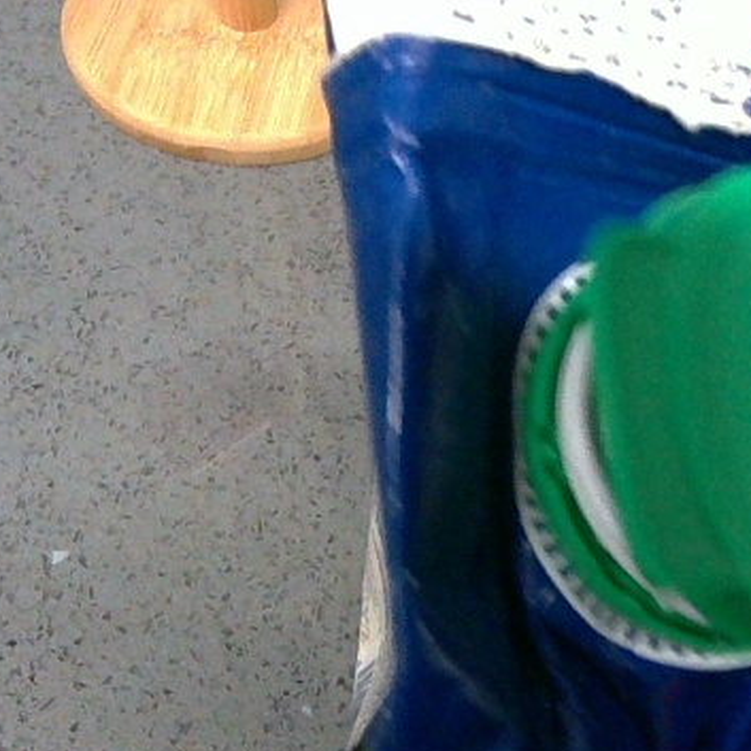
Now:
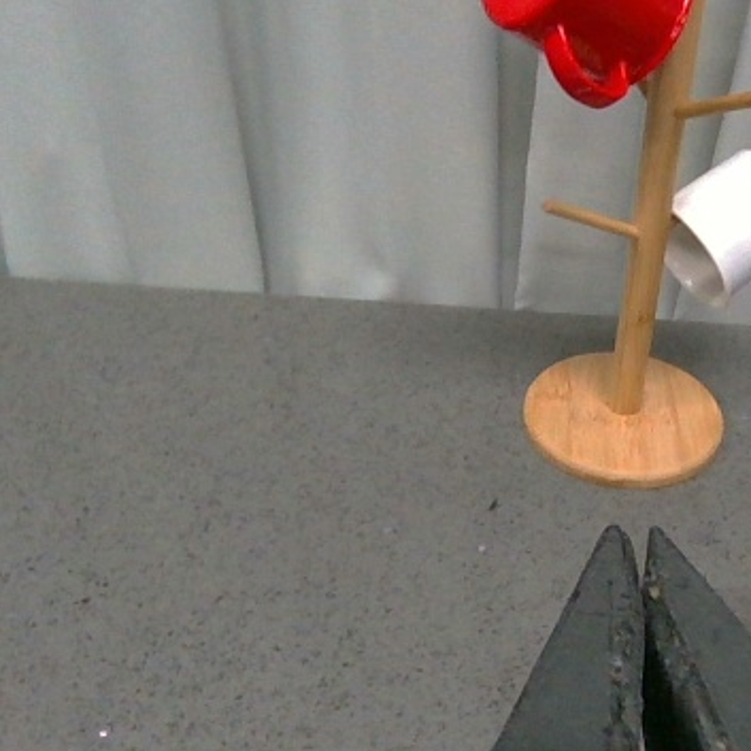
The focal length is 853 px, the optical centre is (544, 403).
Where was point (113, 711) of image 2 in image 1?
out of view
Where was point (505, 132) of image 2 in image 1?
out of view
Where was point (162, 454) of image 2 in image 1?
out of view
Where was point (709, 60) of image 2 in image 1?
out of view
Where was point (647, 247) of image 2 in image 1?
out of view
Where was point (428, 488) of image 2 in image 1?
out of view
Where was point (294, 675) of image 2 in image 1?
out of view
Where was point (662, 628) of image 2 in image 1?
on the gripper
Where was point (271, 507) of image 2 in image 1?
out of view
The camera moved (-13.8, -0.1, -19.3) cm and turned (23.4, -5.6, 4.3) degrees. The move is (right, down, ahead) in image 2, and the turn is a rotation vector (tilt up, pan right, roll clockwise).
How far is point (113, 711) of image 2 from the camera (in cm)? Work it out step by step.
Match in image 1: out of view, so can't triangulate
Estimated depth ≈ 36.9 cm
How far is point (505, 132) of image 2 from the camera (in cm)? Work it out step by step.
Match in image 1: out of view, so can't triangulate
Estimated depth ≈ 60.1 cm
